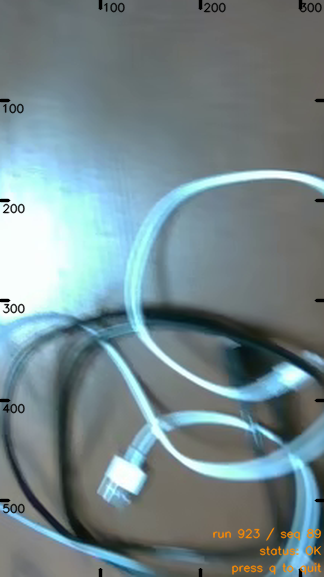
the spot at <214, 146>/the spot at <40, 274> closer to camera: the spot at <214, 146>
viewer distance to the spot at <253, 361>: 22.3 cm
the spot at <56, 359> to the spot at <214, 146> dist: 12.7 cm
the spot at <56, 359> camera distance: 25.0 cm
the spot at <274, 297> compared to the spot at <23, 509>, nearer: the spot at <274, 297>
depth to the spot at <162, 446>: 24.2 cm
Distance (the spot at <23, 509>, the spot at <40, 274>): 14.1 cm
